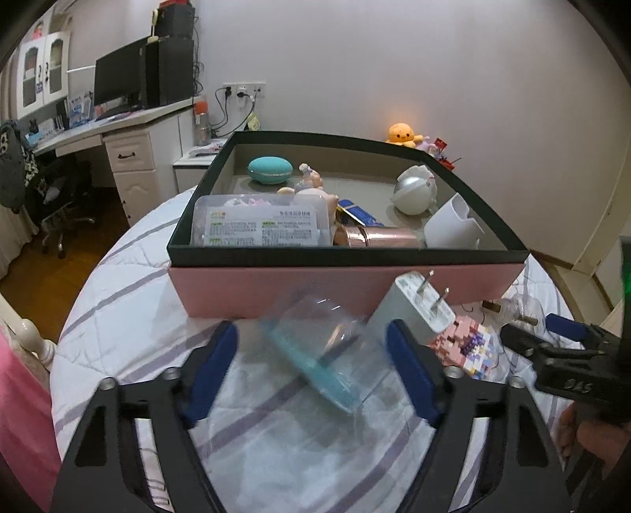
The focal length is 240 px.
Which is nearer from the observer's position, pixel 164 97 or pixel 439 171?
pixel 439 171

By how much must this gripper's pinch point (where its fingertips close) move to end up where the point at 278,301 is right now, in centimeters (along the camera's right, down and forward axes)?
(-1.8, -1.1, 0.7)

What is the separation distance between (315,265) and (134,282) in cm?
14.2

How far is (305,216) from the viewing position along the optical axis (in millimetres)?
150

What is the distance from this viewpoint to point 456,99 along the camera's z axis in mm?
950

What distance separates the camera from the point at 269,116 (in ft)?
3.79

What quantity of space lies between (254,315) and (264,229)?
0.174 feet

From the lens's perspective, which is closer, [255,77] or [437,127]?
[255,77]

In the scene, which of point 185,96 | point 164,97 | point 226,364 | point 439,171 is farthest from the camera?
point 185,96

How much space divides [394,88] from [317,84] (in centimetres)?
40.8

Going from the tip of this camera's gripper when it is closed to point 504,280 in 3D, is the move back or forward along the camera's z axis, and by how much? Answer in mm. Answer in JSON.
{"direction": "forward", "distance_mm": 30}

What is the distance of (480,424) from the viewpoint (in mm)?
99

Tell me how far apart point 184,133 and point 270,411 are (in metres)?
1.31

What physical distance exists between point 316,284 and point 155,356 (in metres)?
0.11

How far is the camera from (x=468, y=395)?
56 millimetres

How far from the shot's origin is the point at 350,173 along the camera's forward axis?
0.32 m

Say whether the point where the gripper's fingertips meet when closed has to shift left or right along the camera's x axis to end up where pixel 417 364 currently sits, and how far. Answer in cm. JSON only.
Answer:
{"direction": "right", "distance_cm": 3.9}

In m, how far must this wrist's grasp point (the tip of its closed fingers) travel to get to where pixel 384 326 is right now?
0.05

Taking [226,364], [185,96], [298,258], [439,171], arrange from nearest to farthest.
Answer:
1. [226,364]
2. [298,258]
3. [439,171]
4. [185,96]

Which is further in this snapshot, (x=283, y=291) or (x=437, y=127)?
(x=437, y=127)

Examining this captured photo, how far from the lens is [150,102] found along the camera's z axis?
787 millimetres

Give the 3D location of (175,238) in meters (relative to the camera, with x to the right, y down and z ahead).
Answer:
(-0.073, -0.012, 0.119)

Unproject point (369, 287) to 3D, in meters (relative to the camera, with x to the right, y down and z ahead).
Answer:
(0.035, 0.016, 0.138)

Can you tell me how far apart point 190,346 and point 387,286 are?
0.12 m

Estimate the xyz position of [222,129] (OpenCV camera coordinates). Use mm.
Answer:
(-502, -749, 1192)

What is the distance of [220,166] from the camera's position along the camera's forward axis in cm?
21.3

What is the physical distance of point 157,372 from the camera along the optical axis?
0.11 m
